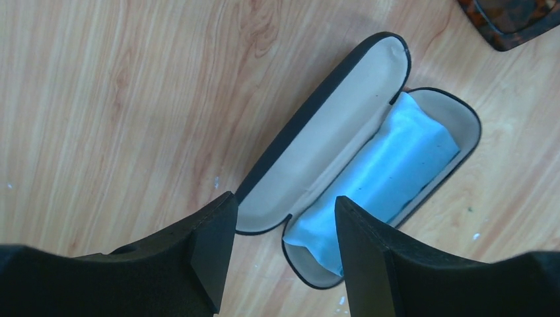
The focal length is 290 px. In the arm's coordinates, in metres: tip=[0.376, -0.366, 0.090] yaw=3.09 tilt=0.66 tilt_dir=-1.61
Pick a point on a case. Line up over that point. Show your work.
Case: at (335, 122)
Where the gripper would land: (286, 166)
Error right in the picture ≈ 0.035 m
Error up in the picture ≈ 0.034 m
Picture right, in the arm's axes = (cos(yaw), sin(yaw)) = (cos(3.09), sin(3.09)) = (-0.999, 0.052)
Picture up, in the arm's axes = (-sin(yaw), cos(yaw)) = (-0.052, -0.999)
Move = error right × picture right + error up × picture up = 0.035 × (-0.999, 0.052) + 0.034 × (-0.052, -0.999) = (-0.037, -0.032) m
Goal = tip + move = (0.376, -0.366) + (-0.037, -0.032) = (0.339, -0.398) m
Distance to move = √((-0.037)² + (-0.032)²) = 0.049 m
Already lined up (within 0.02 m)? 0.049 ≥ 0.02, so no
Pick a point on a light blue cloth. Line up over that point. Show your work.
Light blue cloth: at (411, 150)
Where the gripper would land: (286, 166)
Error right in the picture ≈ 0.085 m
Error up in the picture ≈ 0.018 m
Picture right, in the arm's axes = (cos(yaw), sin(yaw)) = (cos(3.09), sin(3.09)) = (-0.999, 0.052)
Picture up, in the arm's axes = (-sin(yaw), cos(yaw)) = (-0.052, -0.999)
Move = error right × picture right + error up × picture up = 0.085 × (-0.999, 0.052) + 0.018 × (-0.052, -0.999) = (-0.086, -0.014) m
Goal = tip + move = (0.376, -0.366) + (-0.086, -0.014) = (0.290, -0.380) m
Distance to move = √((-0.086)² + (-0.014)²) = 0.087 m
Already lined up (within 0.02 m)? 0.087 ≥ 0.02, so no
